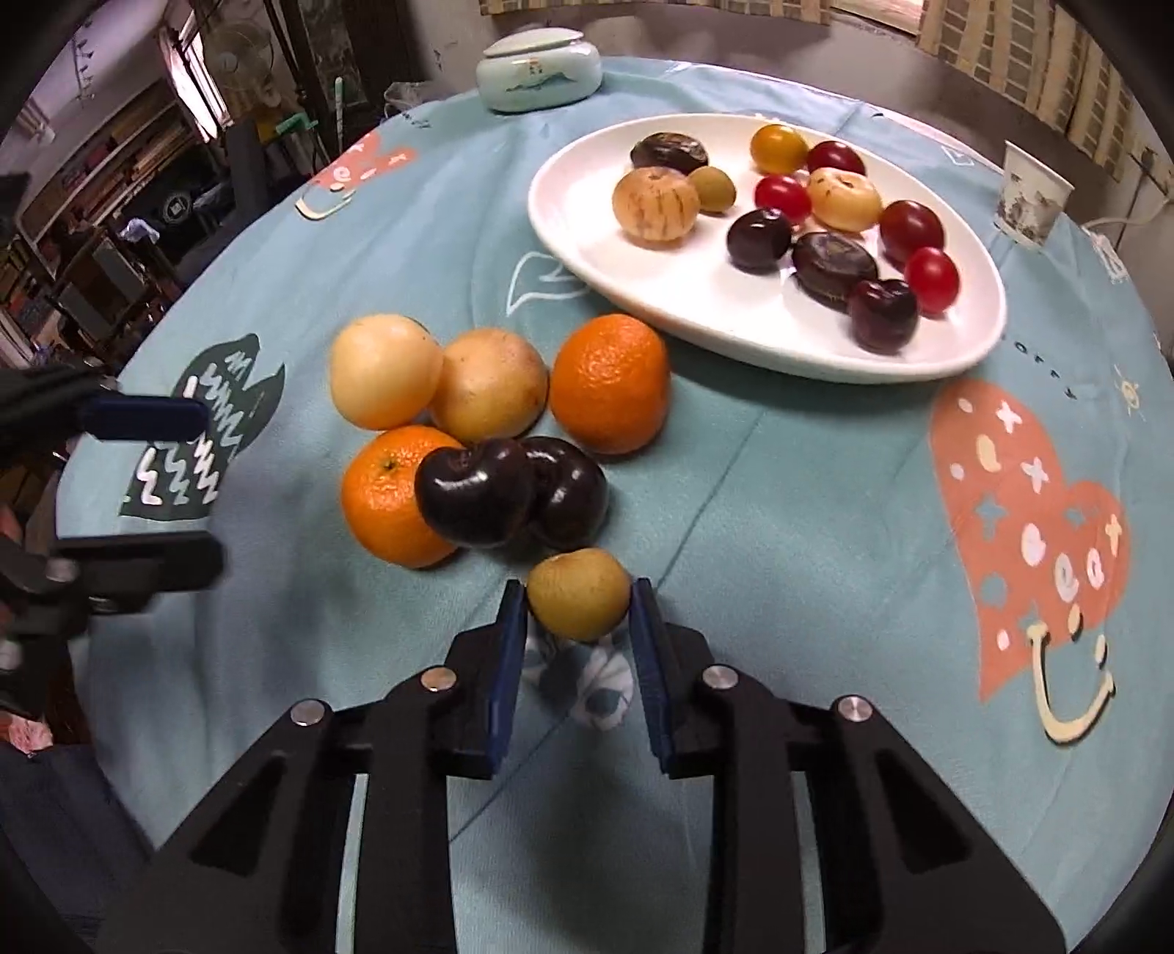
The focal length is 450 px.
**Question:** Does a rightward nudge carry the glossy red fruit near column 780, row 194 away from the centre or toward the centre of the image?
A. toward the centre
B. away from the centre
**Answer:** B

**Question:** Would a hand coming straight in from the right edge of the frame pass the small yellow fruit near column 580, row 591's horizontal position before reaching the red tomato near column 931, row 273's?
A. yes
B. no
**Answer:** B

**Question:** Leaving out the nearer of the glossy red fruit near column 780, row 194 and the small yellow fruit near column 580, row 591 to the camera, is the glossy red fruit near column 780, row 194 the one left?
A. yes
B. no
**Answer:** A

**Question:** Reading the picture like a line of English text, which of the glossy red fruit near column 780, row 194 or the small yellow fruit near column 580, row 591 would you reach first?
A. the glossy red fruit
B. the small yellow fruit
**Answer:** B

